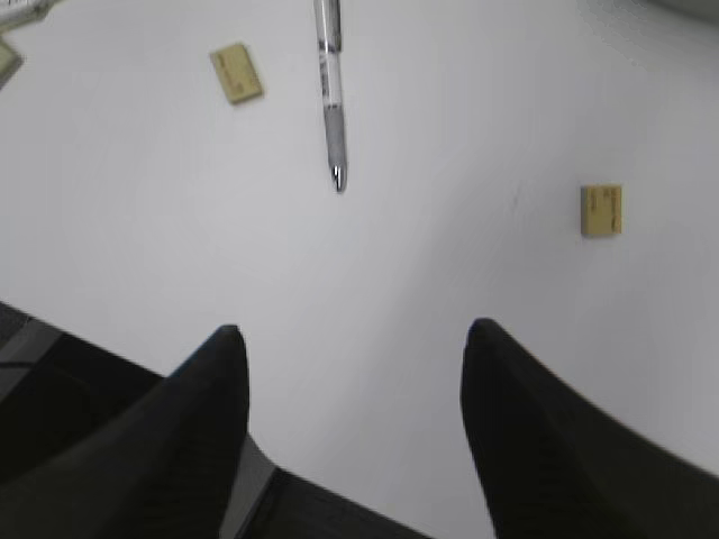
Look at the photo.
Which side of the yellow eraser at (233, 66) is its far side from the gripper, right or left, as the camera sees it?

left

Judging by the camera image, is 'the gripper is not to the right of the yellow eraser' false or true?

false

